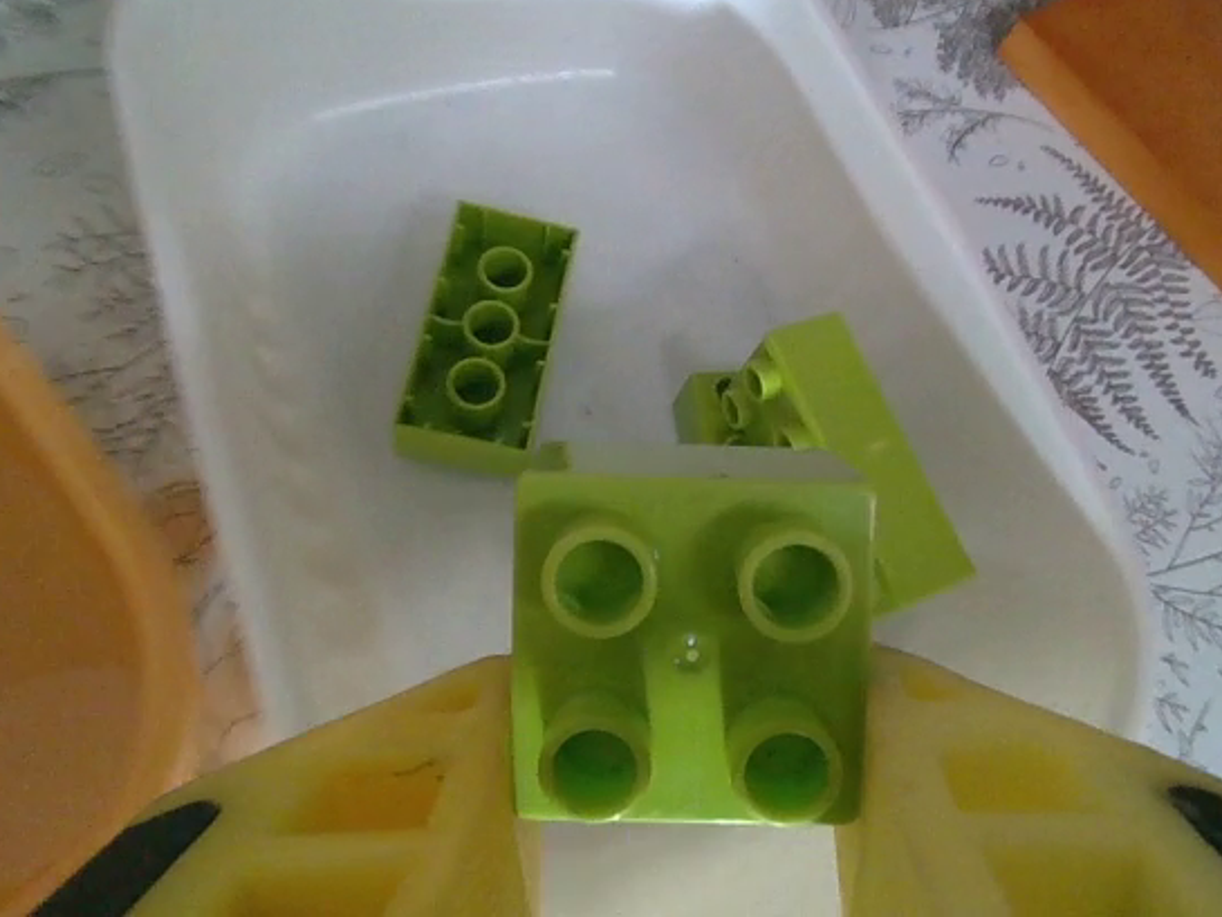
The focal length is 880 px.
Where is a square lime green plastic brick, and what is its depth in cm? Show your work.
Position in the image: (693, 581)
Edges: (515, 631), (869, 636)
Apparent size = sqrt((869 - 515)^2 + (636 - 631)^2) = 354 px
Actual size ≈ 3.1 cm
Depth = focal length * actual size / apparent size = 880 * 3.1 / 354 = 7.7 cm
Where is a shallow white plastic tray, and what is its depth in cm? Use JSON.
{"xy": [584, 52], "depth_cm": 26.6}
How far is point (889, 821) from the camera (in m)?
0.064
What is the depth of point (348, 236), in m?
0.235
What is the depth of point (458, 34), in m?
0.246
